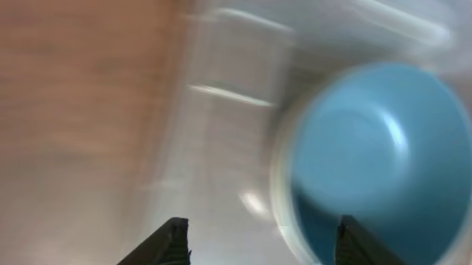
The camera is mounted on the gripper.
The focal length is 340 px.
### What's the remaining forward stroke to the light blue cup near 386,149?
19.1 cm

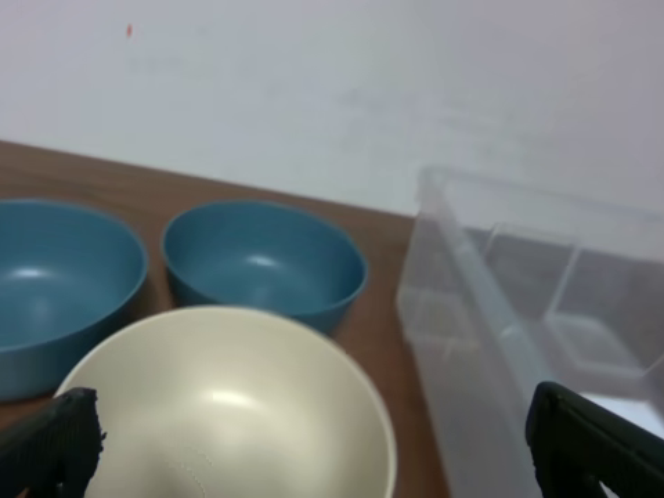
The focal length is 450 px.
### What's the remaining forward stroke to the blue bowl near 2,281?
23.5 cm

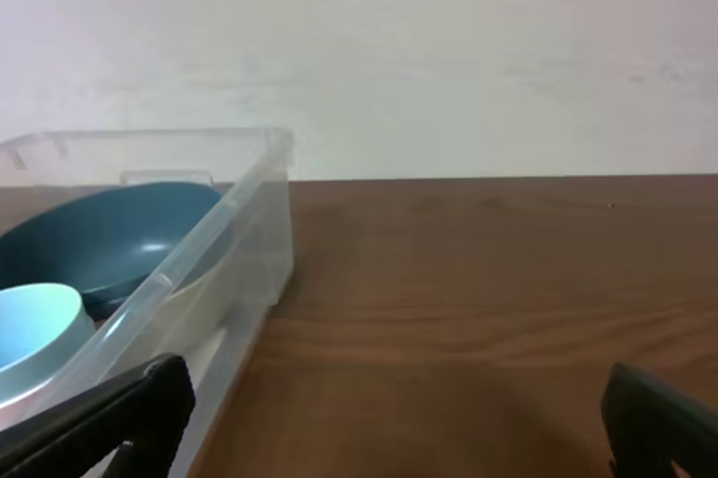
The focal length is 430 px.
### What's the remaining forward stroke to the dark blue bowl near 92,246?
26.0 cm

